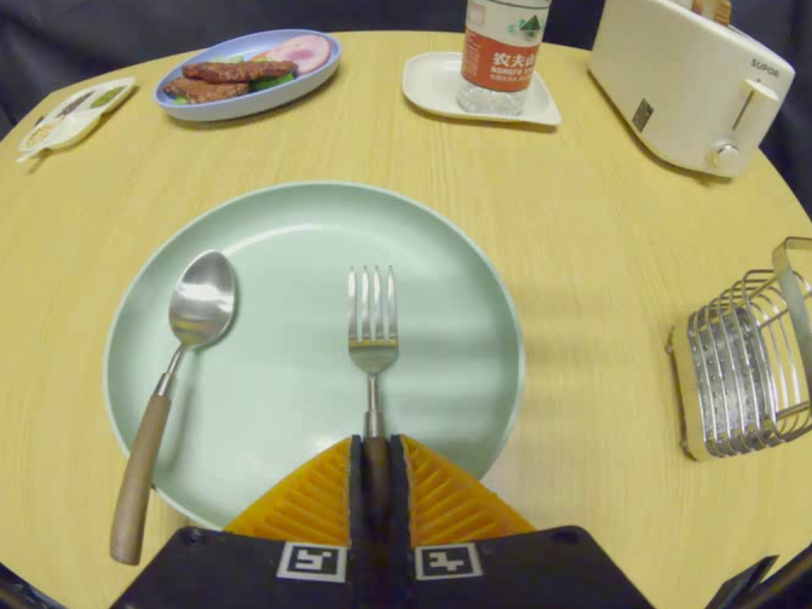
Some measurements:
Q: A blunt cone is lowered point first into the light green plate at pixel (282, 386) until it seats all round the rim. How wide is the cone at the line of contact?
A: 19.4 cm
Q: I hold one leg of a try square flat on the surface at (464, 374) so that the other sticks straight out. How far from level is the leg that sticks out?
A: 76 degrees
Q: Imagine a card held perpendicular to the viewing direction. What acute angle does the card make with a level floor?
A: 26 degrees
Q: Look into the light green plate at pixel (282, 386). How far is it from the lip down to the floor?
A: 2.2 cm
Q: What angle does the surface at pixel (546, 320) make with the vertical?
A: 90 degrees
